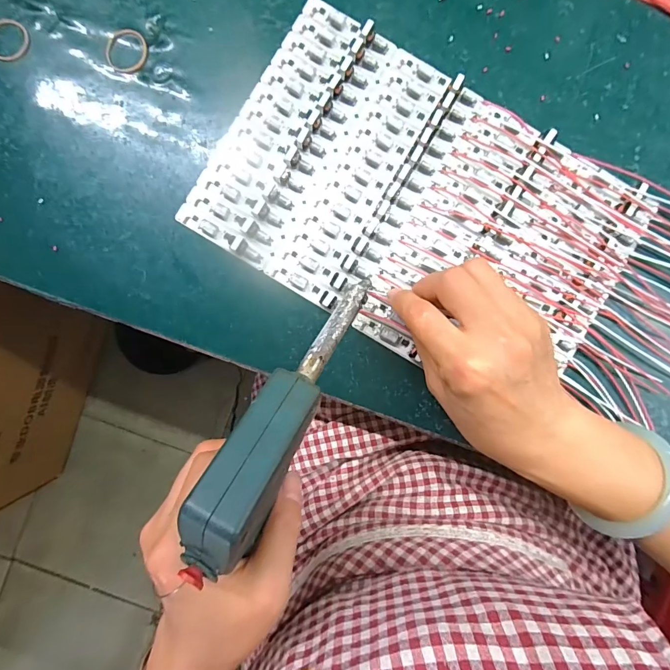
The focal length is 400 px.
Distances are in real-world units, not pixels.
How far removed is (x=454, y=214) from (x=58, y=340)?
838mm

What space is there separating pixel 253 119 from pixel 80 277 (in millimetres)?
172

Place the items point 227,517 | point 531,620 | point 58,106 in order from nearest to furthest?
point 227,517, point 531,620, point 58,106

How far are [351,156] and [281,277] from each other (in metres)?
0.10

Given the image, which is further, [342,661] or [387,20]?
[387,20]

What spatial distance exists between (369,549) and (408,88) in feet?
1.14

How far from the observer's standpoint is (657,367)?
0.977ft

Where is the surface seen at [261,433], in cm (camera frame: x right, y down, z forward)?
(-3.4, 4.4, 17.9)

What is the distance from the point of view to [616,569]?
1.222 feet

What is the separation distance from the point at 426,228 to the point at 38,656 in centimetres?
163.8

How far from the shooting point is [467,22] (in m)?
0.29

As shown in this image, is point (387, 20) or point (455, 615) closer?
point (455, 615)

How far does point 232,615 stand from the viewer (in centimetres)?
19.4

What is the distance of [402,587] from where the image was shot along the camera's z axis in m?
0.24

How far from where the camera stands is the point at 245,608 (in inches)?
7.64

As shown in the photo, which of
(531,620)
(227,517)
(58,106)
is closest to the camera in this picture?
(227,517)

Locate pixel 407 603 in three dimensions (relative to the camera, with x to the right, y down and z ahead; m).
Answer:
(0.039, 0.146, 0.224)

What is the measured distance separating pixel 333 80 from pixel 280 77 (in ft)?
0.13

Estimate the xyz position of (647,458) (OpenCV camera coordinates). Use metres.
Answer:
(0.179, 0.070, 0.237)

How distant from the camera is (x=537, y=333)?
0.22m

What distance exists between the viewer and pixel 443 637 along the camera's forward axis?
0.631 ft

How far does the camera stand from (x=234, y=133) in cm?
28.2

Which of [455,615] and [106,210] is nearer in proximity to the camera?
[455,615]
